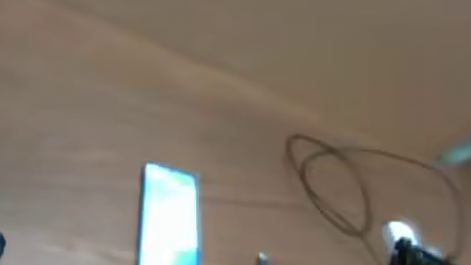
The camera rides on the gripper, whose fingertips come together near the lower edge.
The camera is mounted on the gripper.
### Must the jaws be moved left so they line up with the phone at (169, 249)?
Yes

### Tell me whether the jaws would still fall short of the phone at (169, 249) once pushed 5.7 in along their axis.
Yes

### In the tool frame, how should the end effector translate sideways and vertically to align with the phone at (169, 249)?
Left: 1.4 in, down: 10.7 in

